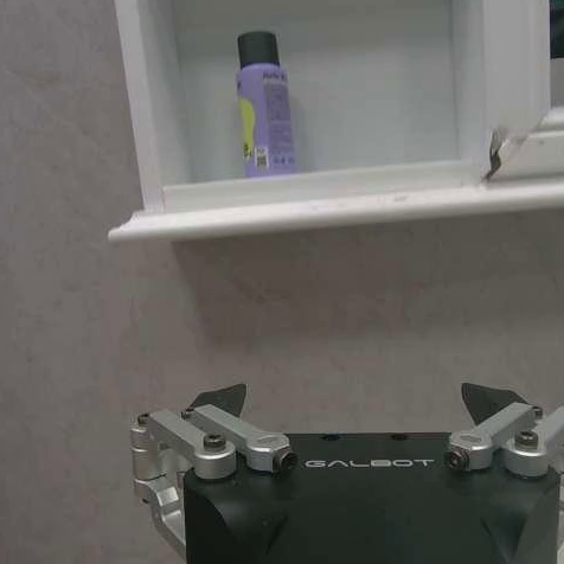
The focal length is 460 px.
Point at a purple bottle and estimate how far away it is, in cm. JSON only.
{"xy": [261, 81], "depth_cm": 38.4}
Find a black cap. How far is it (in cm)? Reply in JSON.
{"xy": [258, 45], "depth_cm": 38.5}
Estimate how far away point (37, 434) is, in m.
0.506
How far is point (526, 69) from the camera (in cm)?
33.7
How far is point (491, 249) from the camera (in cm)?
46.4
